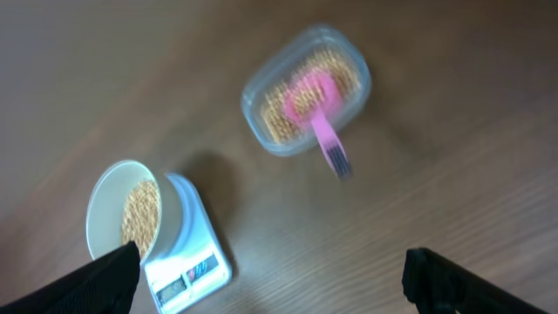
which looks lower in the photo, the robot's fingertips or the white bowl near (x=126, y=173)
the robot's fingertips
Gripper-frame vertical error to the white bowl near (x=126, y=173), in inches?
5.6 inches down
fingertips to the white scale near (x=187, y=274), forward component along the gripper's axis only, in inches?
10.0 inches
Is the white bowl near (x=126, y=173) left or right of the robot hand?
left
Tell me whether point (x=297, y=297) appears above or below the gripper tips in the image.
below
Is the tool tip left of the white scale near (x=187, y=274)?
nope
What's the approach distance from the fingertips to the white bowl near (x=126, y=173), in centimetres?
33.1 centimetres
